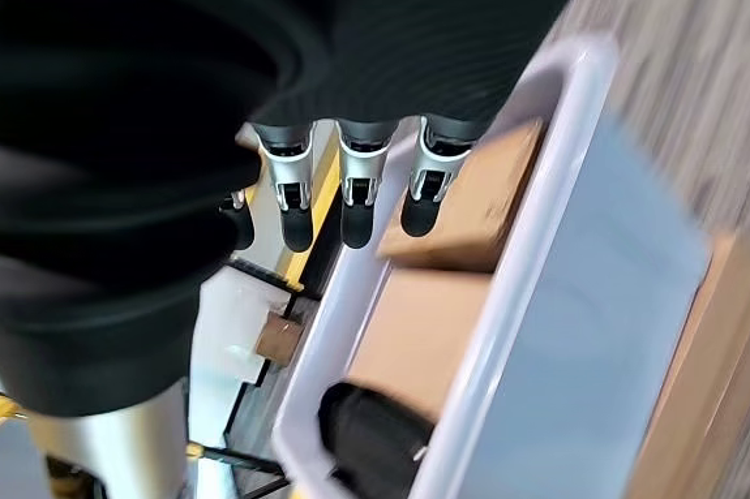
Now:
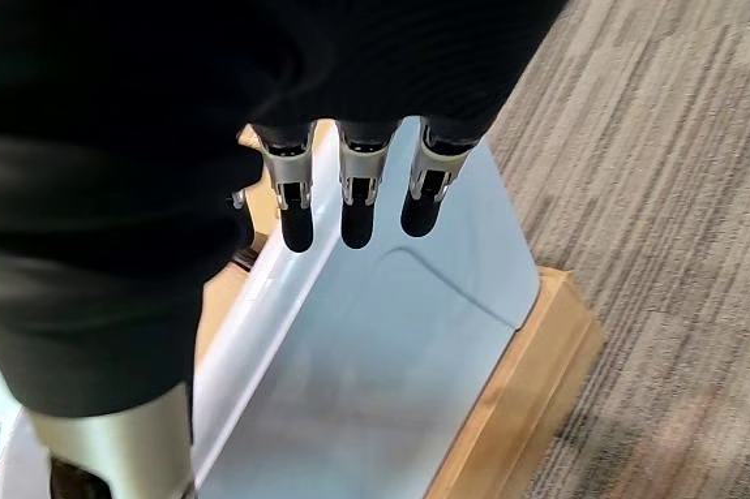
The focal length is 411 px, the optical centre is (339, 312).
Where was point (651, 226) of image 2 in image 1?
out of view
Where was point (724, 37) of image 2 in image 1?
out of view
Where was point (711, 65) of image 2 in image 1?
out of view
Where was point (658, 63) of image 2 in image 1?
out of view
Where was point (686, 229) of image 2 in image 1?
out of view
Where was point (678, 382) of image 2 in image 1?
out of view
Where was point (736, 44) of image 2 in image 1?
out of view
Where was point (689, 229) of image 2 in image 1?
out of view
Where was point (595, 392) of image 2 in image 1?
out of view
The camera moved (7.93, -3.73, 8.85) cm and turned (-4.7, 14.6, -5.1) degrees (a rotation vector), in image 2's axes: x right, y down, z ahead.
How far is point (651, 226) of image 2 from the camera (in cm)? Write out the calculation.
Same point in image 1: out of view, so can't triangulate
Estimated depth ≈ 53.7 cm
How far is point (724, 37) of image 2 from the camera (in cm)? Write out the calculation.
Same point in image 1: out of view, so can't triangulate
Estimated depth ≈ 56.1 cm
